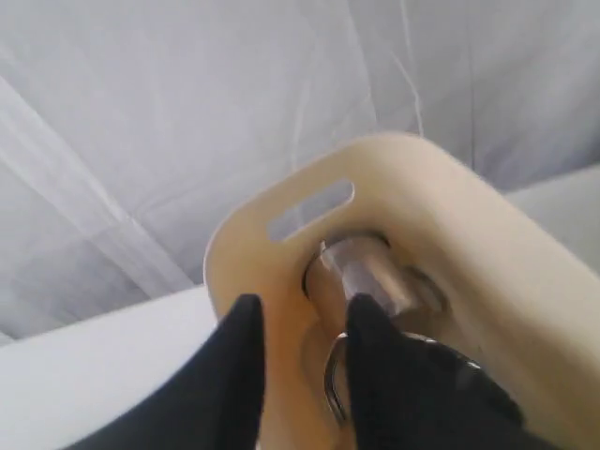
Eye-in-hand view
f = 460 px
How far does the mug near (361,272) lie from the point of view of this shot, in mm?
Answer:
It's roughly 365 millimetres from the lens.
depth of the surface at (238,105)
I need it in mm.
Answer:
I'd say 422 millimetres.
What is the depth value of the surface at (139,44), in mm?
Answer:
Roughly 371 millimetres from the viewpoint.
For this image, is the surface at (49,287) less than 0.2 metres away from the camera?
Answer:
No.
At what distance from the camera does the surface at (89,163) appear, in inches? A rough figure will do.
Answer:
It's about 18 inches away.
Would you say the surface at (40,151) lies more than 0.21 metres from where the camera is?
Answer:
Yes.
